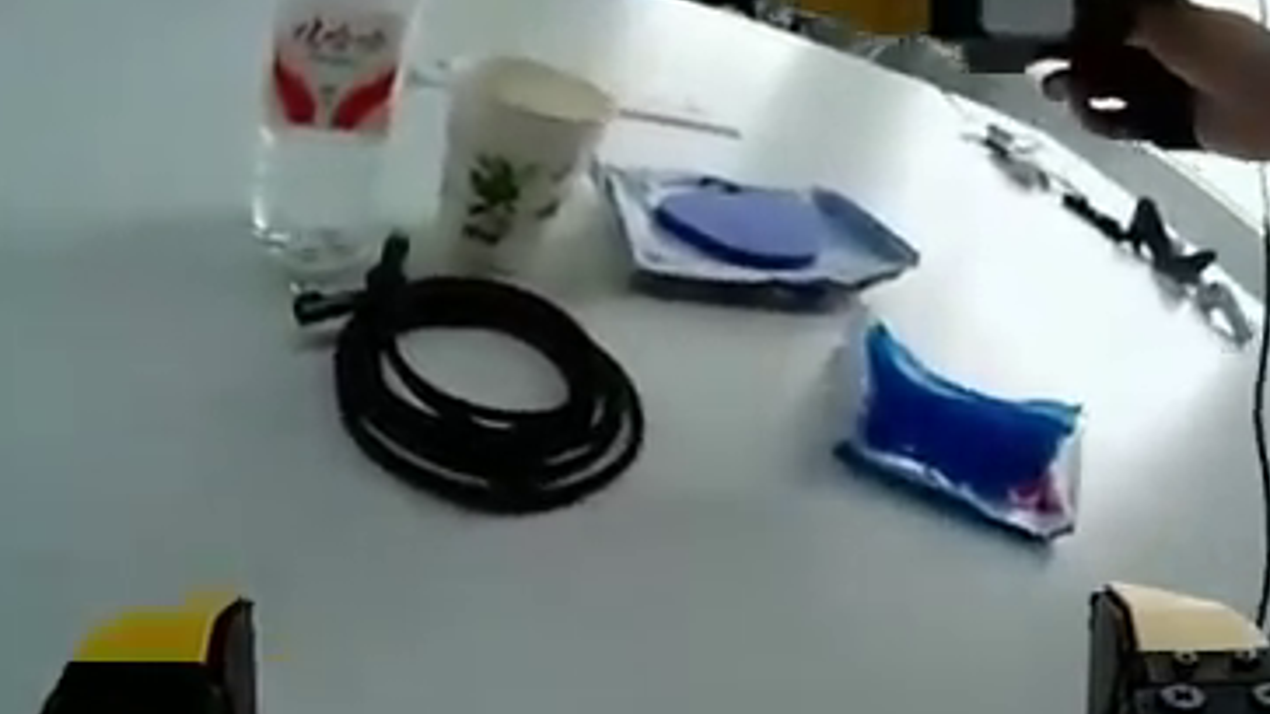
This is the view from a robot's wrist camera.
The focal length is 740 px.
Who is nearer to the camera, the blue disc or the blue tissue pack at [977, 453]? The blue tissue pack is nearer.
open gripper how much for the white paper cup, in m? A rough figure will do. Probably around 0.06 m.
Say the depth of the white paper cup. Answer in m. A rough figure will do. Its depth is about 0.28 m.
